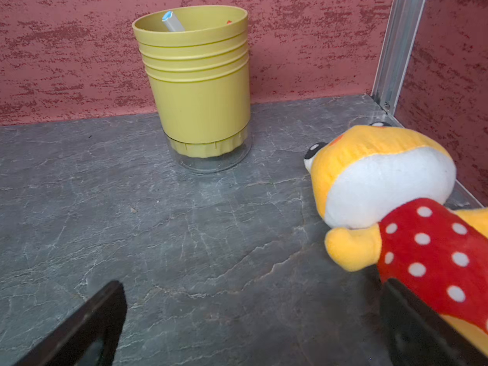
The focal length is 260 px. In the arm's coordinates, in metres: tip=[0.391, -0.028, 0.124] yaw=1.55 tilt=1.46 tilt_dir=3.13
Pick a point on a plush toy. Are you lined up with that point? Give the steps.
Plush toy: at (381, 171)
Spot straight below the gripper: below the image
Error right in the image ≈ 0.095 m
Error up in the image ≈ 0.103 m
Image right, in the arm's axes = (cos(yaw), sin(yaw)) = (cos(1.55), sin(1.55)) = (0.021, 1.000)
Image up, in the arm's axes = (-sin(yaw), cos(yaw)) = (-1.000, 0.021)
Move = error right * image right + error up * image up = 0.095 * (0.021, 1.000) + 0.103 * (-1.000, 0.021) = (-0.101, 0.097) m
Goal = tip + move = (0.391, -0.028) + (-0.101, 0.097) = (0.290, 0.069) m
Distance to move = sqrt((-0.101)^2 + 0.097^2) = 0.140 m
Lined up (within 0.02 m)? 0.140 >= 0.02, so no
